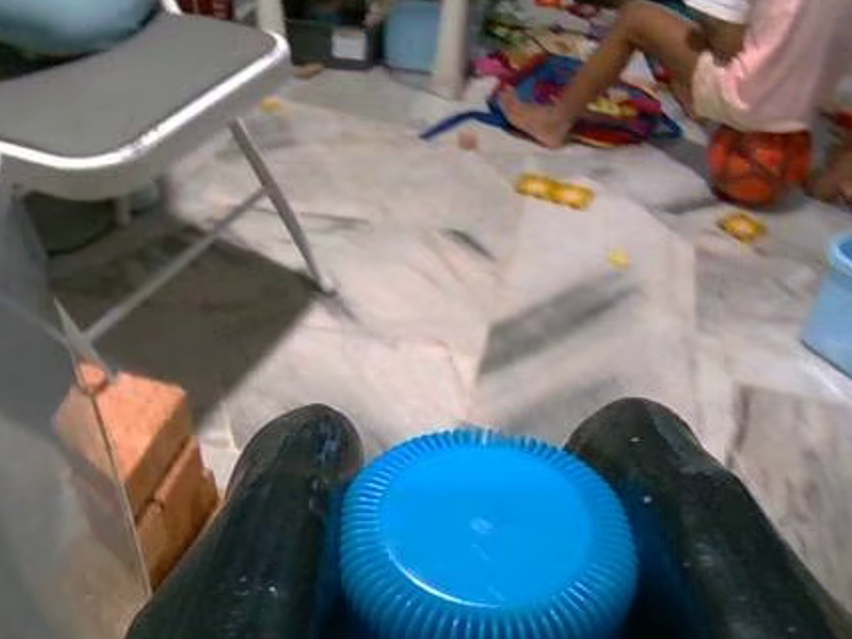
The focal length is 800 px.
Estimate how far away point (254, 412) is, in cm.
109.4
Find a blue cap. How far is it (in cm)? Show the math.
Location: (487, 544)
Endpoints: (344, 589), (633, 589)
Span in the image = 633 − 344 = 289 px
Actual span ≈ 2.6 cm
Distance from the camera = focal length × actual span / span in the image = 800 × 2.6 / 289 = 7.2 cm
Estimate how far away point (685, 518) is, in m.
0.069
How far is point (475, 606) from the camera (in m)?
0.067
